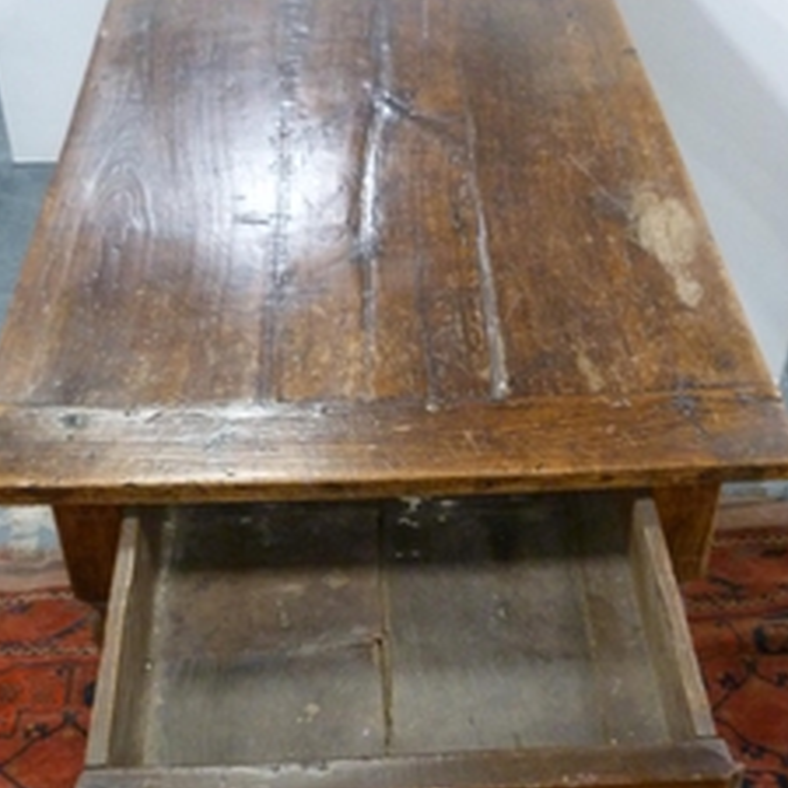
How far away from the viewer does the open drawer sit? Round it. around 1.5 m
